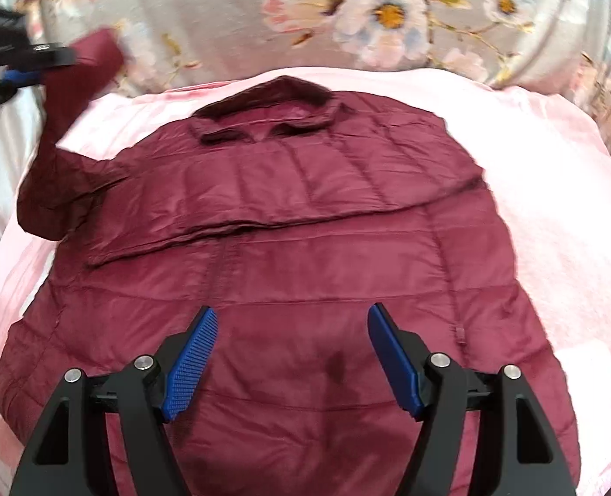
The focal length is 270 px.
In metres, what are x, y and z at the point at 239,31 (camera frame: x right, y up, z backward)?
(-0.130, 0.445, -0.408)

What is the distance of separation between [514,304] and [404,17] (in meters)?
0.57

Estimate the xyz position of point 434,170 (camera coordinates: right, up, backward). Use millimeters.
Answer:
(132, 77, -244)

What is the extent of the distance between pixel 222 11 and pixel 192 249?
497mm

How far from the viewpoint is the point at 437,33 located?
39.4 centimetres

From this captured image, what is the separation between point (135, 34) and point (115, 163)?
13.75 inches

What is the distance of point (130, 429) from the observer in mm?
44

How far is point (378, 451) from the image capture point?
0.10 metres

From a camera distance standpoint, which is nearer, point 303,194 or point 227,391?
point 227,391

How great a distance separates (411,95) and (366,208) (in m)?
0.34

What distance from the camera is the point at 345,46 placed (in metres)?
0.46

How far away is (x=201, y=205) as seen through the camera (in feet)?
0.83

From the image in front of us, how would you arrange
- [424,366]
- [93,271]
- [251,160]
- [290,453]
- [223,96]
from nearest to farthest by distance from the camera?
1. [424,366]
2. [290,453]
3. [93,271]
4. [251,160]
5. [223,96]

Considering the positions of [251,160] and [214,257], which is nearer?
[214,257]

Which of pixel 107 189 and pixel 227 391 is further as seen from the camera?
pixel 107 189

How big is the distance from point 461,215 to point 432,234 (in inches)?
1.50

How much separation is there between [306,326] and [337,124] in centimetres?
27.0

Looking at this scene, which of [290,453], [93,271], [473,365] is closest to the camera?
[290,453]

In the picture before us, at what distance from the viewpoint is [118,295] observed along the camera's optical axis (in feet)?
0.60

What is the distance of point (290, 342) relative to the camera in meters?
0.15

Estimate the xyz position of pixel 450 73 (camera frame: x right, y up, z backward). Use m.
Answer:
(0.350, 0.404, -0.466)

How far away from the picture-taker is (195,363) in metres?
0.09

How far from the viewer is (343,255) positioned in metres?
0.19
